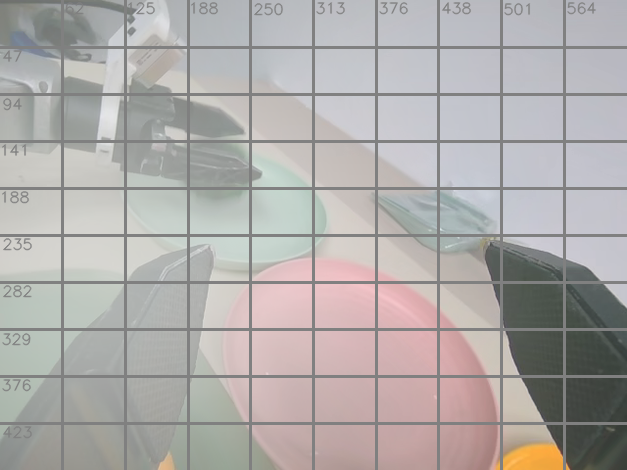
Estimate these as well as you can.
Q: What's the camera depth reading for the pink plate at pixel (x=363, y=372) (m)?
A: The z-distance from the camera to the pink plate at pixel (x=363, y=372) is 0.283 metres.
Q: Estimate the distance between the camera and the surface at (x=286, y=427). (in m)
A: The depth at the surface at (x=286, y=427) is 0.228 metres.
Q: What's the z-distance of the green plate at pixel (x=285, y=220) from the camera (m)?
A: The distance between the lens and the green plate at pixel (x=285, y=220) is 0.407 metres.
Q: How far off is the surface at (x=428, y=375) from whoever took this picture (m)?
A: Measured from the camera, the surface at (x=428, y=375) is 0.291 metres away.
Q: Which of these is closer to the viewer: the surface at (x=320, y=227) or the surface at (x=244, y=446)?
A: Measured from the camera, the closer of the surface at (x=320, y=227) and the surface at (x=244, y=446) is the surface at (x=244, y=446).
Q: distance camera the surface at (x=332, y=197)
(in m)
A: The surface at (x=332, y=197) has a depth from the camera of 0.498 metres.
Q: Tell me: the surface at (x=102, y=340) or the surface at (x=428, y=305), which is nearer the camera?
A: Checking the surface at (x=102, y=340) against the surface at (x=428, y=305), the one with less depth is the surface at (x=102, y=340).
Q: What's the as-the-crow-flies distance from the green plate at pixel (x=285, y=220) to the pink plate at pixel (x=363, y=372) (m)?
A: The segment joining the green plate at pixel (x=285, y=220) and the pink plate at pixel (x=363, y=372) has a length of 0.181 metres.
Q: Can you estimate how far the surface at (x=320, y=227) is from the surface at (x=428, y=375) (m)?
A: Straight-line distance, the surface at (x=428, y=375) to the surface at (x=320, y=227): 0.182 metres.
